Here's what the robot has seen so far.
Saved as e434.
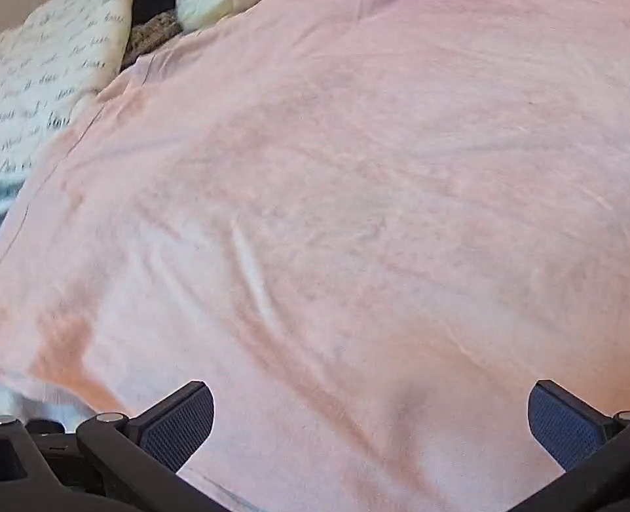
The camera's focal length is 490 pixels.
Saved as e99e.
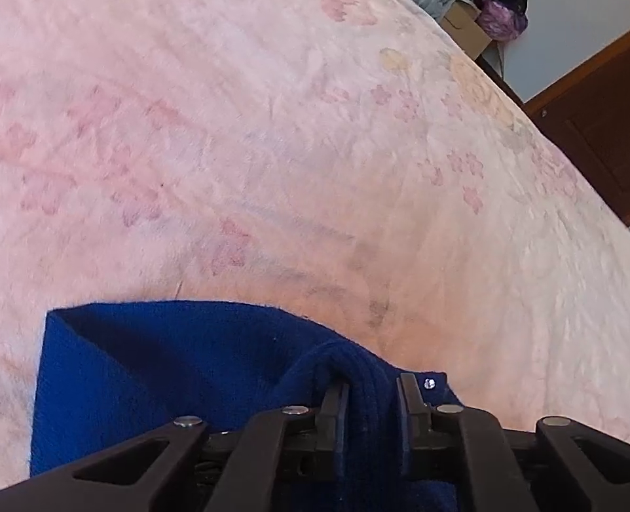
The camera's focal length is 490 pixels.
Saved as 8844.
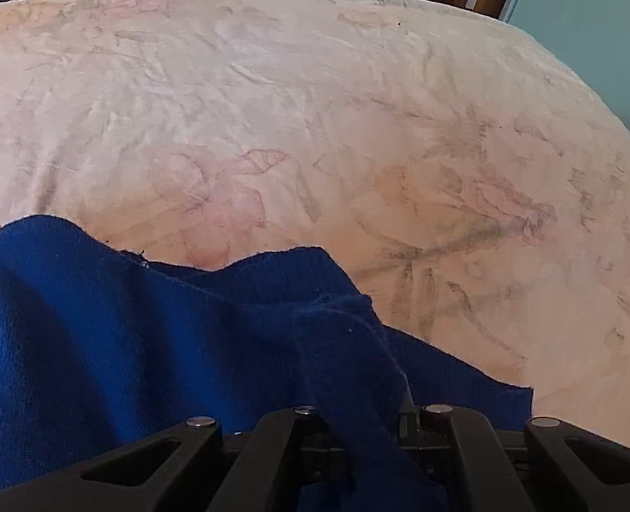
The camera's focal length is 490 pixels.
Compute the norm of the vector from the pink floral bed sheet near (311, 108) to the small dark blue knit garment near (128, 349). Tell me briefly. Somewhere around 9.6 inches.
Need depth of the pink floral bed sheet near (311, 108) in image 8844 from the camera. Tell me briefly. 13.7 inches, roughly.
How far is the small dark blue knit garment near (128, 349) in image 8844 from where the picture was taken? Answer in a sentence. The depth is 6.2 inches.
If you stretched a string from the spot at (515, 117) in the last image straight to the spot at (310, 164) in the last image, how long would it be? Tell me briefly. About 8.3 inches.
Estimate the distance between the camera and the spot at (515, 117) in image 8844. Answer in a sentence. The depth is 15.5 inches.
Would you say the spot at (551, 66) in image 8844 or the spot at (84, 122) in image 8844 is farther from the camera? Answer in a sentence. The spot at (551, 66) in image 8844 is farther.
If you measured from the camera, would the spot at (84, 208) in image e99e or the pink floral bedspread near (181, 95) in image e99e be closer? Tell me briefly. Going with the spot at (84, 208) in image e99e.
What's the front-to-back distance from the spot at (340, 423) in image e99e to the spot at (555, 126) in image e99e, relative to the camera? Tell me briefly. 77.7 inches more distance.
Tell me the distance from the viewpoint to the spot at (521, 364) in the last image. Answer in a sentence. It's roughly 8.9 inches from the lens.
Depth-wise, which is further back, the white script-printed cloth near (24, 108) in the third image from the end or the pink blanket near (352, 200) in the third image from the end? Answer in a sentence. The white script-printed cloth is the farther one.
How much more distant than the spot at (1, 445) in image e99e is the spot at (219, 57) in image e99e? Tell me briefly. 5.1 inches farther.
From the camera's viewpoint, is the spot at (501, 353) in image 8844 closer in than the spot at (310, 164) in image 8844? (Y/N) Y
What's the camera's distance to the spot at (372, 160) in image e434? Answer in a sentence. The spot at (372, 160) in image e434 sits about 11.9 inches away.
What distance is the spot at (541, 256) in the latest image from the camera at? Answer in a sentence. It's about 11.1 inches away.
